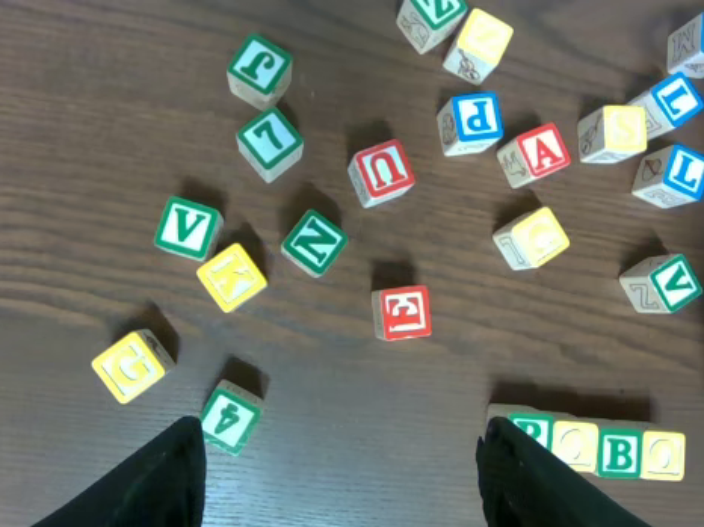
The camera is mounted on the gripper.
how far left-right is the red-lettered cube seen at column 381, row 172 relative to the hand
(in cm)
2.6 to the right

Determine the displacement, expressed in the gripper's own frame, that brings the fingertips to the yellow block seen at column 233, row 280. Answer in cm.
6.1 to the left; 5.7 down; 18.2 forward

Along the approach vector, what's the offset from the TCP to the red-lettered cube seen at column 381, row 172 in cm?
22.5

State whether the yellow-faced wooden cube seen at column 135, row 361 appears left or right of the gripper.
left

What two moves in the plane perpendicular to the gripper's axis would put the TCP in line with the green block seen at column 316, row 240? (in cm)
1.3 to the left; 3.9 down

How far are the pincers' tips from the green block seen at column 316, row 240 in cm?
20.2

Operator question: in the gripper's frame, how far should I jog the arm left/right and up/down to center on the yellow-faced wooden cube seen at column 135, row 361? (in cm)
11.4 to the left; 9.3 down

